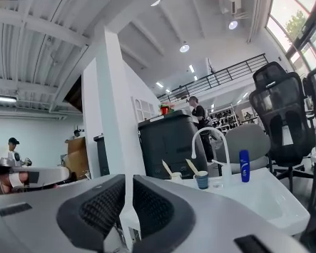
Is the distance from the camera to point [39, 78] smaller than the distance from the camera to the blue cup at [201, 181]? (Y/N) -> N
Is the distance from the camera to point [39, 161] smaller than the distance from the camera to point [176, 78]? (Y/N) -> Y
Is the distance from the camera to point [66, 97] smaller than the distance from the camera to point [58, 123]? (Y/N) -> Y
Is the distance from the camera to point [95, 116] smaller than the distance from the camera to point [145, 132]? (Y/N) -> N
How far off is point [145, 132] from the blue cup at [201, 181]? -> 0.63 metres
